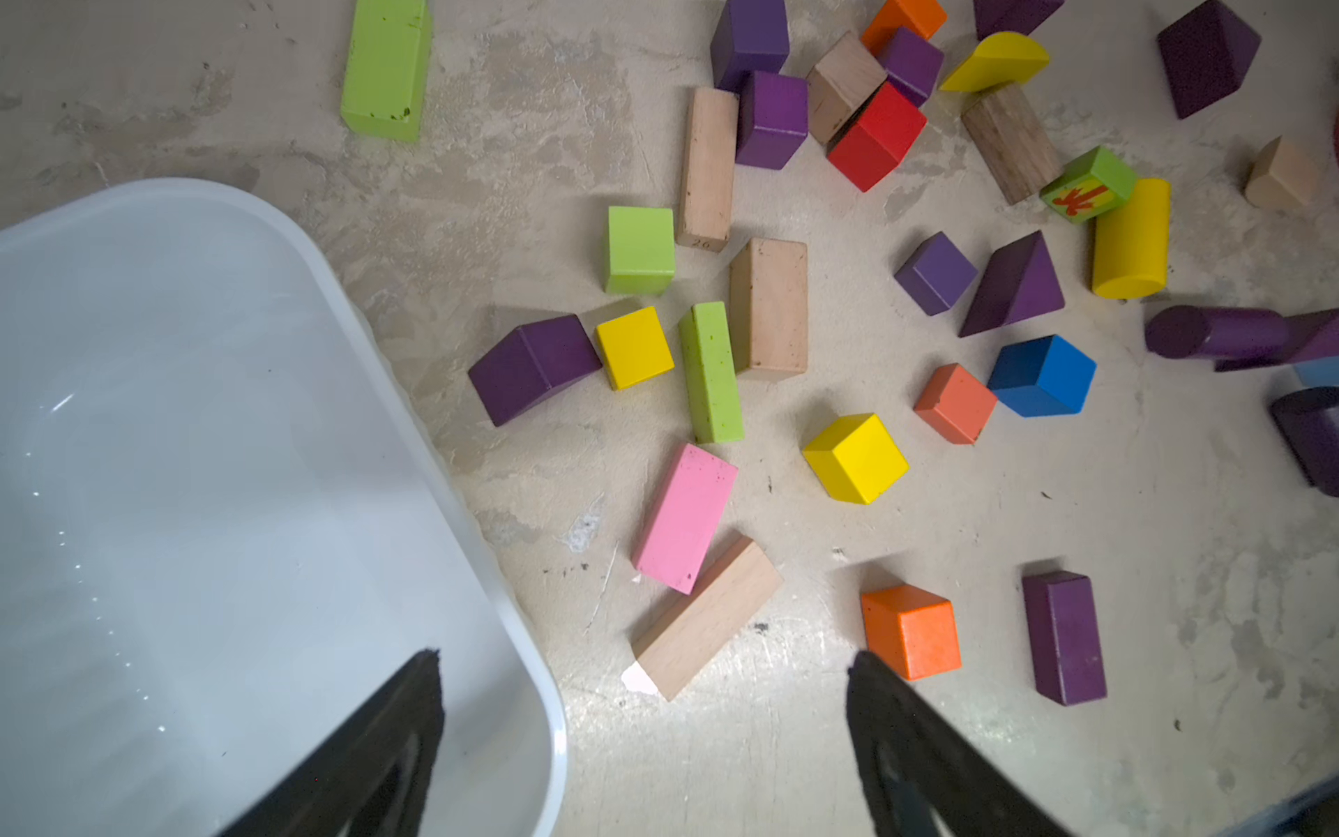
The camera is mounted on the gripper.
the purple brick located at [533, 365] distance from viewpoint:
19.6cm
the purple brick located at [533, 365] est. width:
3.0cm
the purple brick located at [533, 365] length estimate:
5.6cm
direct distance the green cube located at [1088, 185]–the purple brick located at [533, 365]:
31.8cm
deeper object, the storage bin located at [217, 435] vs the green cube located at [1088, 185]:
the green cube
